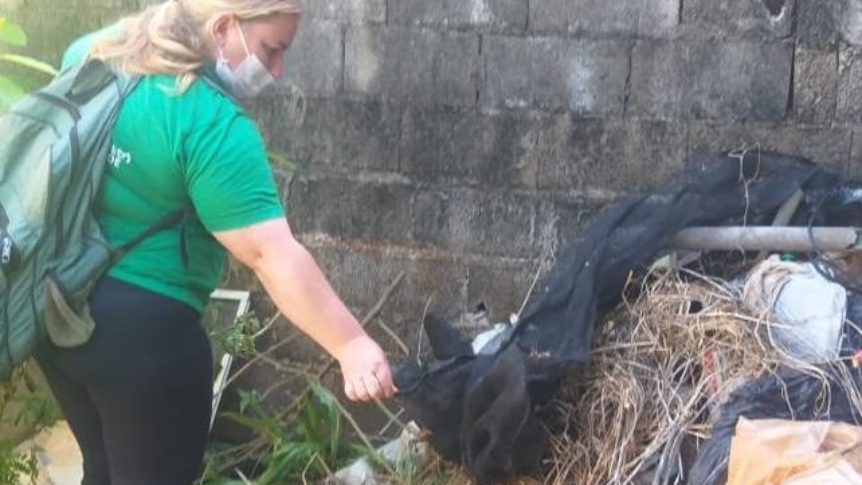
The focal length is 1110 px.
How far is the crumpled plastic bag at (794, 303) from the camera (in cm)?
269.3
